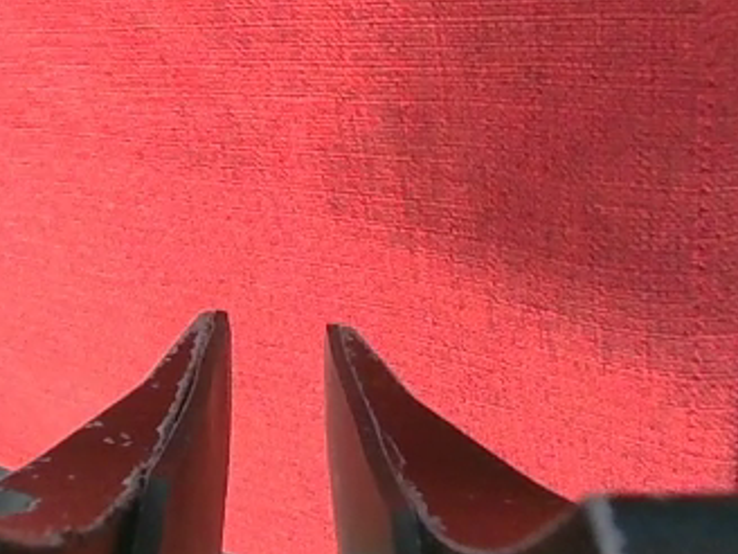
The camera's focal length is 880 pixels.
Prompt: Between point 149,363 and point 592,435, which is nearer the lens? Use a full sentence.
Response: In this photo, of point 592,435 and point 149,363, the one closer to the camera is point 592,435.

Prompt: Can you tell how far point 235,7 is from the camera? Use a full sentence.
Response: The camera sees point 235,7 at a depth of 6.6 inches.

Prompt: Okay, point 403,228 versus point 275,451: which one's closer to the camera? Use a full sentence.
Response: Between point 403,228 and point 275,451, the one closer to the camera is point 403,228.

